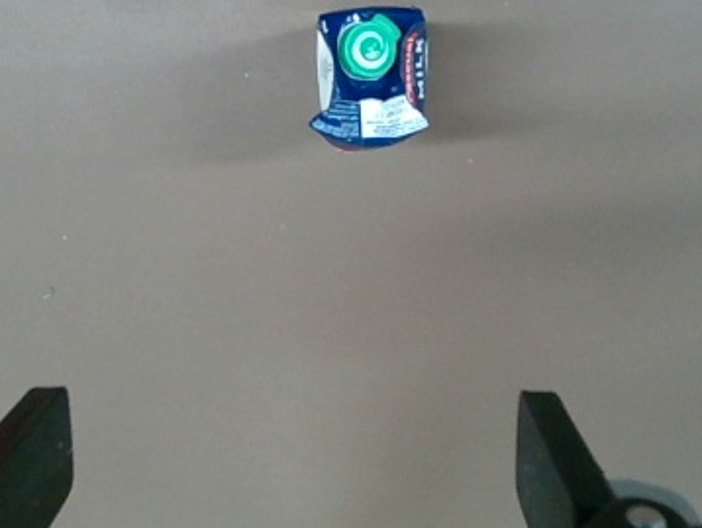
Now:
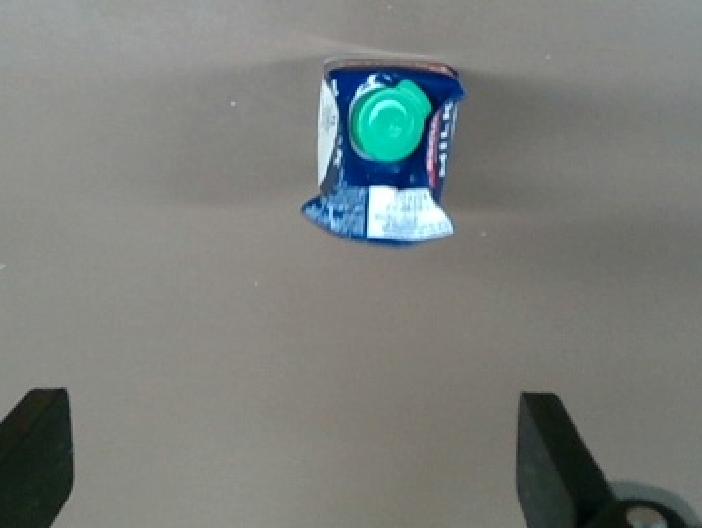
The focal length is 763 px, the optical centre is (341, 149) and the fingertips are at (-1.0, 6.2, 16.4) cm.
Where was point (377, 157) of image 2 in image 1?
[363, 76]
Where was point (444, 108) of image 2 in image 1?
[412, 35]
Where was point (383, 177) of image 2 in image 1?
[370, 92]
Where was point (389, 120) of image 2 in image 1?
[369, 47]
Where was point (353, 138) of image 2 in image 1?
[343, 63]
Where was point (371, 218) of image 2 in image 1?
[364, 124]
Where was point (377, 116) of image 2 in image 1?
[360, 45]
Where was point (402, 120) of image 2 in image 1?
[380, 45]
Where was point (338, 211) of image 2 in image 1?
[337, 120]
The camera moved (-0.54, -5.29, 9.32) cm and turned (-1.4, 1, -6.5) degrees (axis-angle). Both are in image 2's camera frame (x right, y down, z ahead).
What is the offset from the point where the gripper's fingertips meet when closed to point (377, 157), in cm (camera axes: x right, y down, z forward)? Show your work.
Same point in image 1: (363, 76)
Lens distortion: small
Corrected for the turn = (363, 76) rotated by (1.4, -1, 6.5) degrees = (359, 59)
Parallax in y = 59 − 157 = -98 px
Pixels from centre = 59 − 149 = -90 px
Depth = (focal length × move down − pixels from centre × move ahead) ÷ parallax = (763 × (-5.29) − (-90) × 9.32) ÷ (-98) = (-4036.27 − (-838.8)) ÷ (-98) = -3197.47 ÷ (-98) = 32.6 cm
Right of the camera = (x − centre x) × depth ÷ focal length = (377 − 341) × 32.6 ÷ 763 = 1.5 cm
Down from the camera = (y − centre y) × depth ÷ focal length = (157 − 149) × 32.6 ÷ 763 = 0.3 cm
From the fingertips = (right, down, depth) − fingertips = (1.5, 0.3, 32.6) − (-1.0, 6.2, 16.4) = (2.5, -5.9, 16.2) cm
Between the fingers? no
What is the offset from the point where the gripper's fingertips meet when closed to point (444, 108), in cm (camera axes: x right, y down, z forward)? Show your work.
Same point in image 1: (412, 35)
Lens distortion: small
Corrected for the turn = (412, 35) rotated by (1.4, -1, 6.5) degrees = (412, 24)
Parallax in y = 24 − 108 = -84 px
Pixels from centre = 24 − 149 = -125 px
Depth = (focal length × move down − pixels from centre × move ahead) ÷ parallax = (763 × (-5.29) − (-125) × 9.32) ÷ (-84) = (-4036.27 − (-1165)) ÷ (-84) = -2871.27 ÷ (-84) = 34.2 cm
Right of the camera = (x − centre x) × depth ÷ focal length = (444 − 341) × 34.2 ÷ 763 = 4.6 cm
Down from the camera = (y − centre y) × depth ÷ focal length = (108 − 149) × 34.2 ÷ 763 = -1.8 cm
From the fingertips = (right, down, depth) − fingertips = (4.6, -1.8, 34.2) − (-1.0, 6.2, 16.4) = (5.6, -8.0, 17.8) cm
Between the fingers? no
